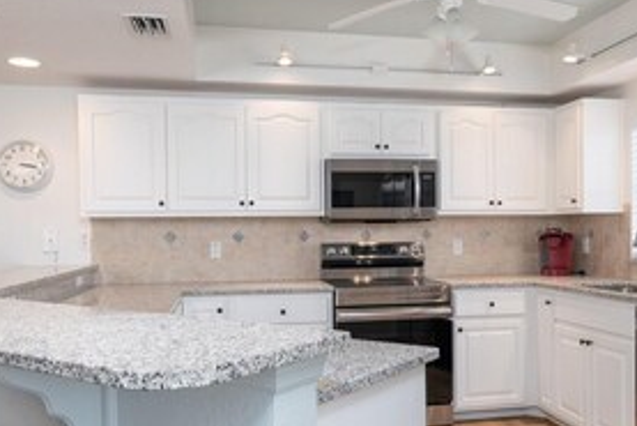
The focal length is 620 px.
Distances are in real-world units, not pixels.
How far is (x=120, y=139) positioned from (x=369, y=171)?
1592 mm

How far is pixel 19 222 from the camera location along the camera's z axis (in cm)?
412

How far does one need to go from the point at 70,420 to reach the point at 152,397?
16 cm

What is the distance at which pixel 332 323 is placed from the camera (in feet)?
12.6

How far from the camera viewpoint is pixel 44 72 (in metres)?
3.80

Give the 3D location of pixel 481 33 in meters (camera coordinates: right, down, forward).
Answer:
(1.11, -1.20, 4.14)

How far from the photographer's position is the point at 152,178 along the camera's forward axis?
4.02 m

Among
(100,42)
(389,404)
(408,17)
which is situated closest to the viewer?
(389,404)

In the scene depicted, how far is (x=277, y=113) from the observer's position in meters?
4.13

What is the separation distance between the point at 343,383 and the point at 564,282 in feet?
9.89

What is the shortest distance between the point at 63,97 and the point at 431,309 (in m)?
2.74

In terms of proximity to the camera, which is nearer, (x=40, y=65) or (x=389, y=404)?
(x=389, y=404)

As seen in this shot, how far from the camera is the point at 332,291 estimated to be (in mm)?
3856

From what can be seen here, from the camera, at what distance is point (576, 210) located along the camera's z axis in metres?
4.08

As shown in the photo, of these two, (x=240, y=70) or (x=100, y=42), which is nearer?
(x=100, y=42)

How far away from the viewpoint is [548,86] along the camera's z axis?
4.32 meters

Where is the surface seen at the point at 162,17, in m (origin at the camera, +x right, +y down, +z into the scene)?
(-0.67, -0.85, 2.78)

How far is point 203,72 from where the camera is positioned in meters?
4.03

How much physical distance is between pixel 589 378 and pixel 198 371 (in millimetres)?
3141

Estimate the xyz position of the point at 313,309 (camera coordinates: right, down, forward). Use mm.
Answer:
(-18, 609, 3857)

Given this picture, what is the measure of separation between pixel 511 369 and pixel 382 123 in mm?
1839

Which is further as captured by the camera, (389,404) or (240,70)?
(240,70)

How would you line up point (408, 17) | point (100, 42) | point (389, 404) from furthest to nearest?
point (408, 17) → point (100, 42) → point (389, 404)
